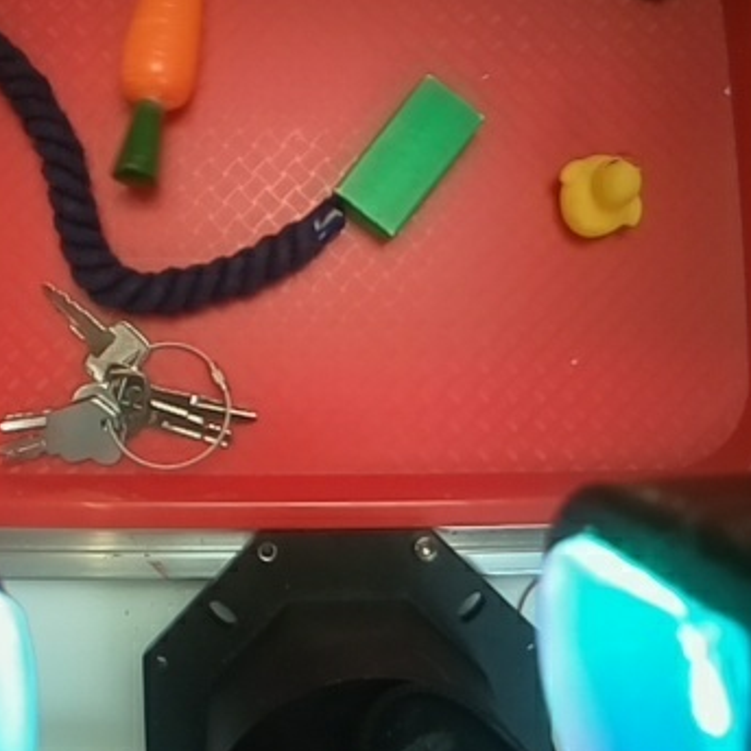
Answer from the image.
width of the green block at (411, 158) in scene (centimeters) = 3.0
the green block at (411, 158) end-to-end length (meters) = 0.062
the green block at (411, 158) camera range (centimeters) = 27.8
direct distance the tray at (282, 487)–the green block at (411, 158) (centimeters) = 13.6
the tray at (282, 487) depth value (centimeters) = 27.3
